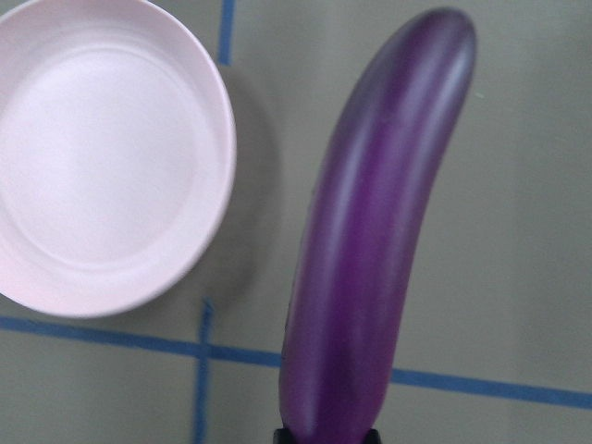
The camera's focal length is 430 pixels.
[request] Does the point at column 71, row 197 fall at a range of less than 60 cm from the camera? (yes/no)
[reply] yes
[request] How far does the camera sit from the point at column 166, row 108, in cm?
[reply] 31.7 cm
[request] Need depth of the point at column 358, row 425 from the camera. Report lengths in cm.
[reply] 12.6 cm
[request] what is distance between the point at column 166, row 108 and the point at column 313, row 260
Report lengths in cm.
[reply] 23.9 cm
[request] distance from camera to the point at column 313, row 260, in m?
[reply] 0.122 m
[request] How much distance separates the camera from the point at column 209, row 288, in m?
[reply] 0.308 m
